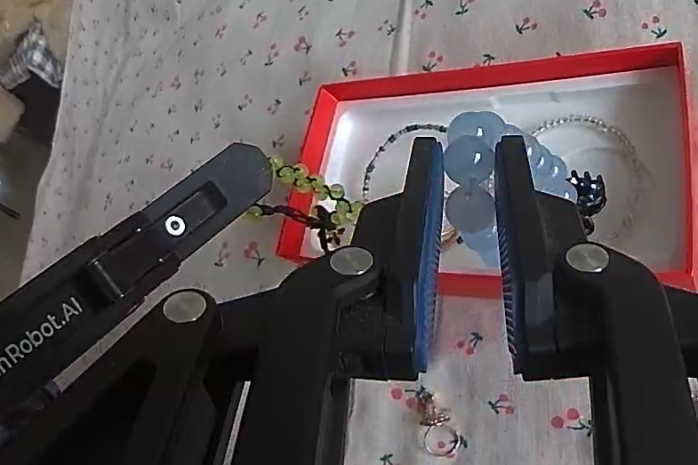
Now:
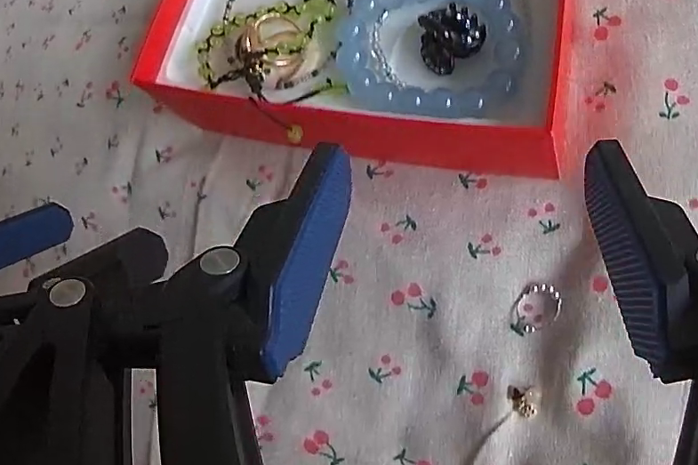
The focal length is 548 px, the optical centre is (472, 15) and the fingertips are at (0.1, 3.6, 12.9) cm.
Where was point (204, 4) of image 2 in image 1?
[337, 169]
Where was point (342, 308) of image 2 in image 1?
[505, 435]
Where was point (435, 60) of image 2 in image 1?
[574, 220]
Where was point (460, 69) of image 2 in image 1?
[597, 225]
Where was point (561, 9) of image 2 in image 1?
[685, 139]
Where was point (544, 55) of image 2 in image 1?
[673, 191]
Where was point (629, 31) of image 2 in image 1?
out of view
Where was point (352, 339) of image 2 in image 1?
[516, 461]
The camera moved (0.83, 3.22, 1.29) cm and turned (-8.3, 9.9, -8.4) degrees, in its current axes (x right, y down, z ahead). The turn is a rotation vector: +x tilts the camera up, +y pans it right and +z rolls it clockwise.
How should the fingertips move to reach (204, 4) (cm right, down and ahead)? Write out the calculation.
Same point in image 1: (337, 169)
Lens distortion: too large to triangulate
Depth ≈ 23.9 cm
Right of the camera ≈ -12.8 cm
Down from the camera ≈ -0.5 cm
Offset = (right, down, depth) − fingertips = (-12.8, -0.5, 23.9) − (0.1, 3.6, 12.9) = (-12.9, -4.1, 11.0) cm
Is that point where the fingertips would close? no
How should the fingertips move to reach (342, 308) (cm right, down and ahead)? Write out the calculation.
Same point in image 1: (505, 435)
Lens distortion: too large to triangulate
Depth ≈ 19.2 cm
Right of the camera ≈ -5.2 cm
Down from the camera ≈ 11.7 cm
Offset = (right, down, depth) − fingertips = (-5.2, 11.7, 19.2) − (0.1, 3.6, 12.9) = (-5.3, 8.1, 6.3) cm
Is that point where the fingertips would close? no
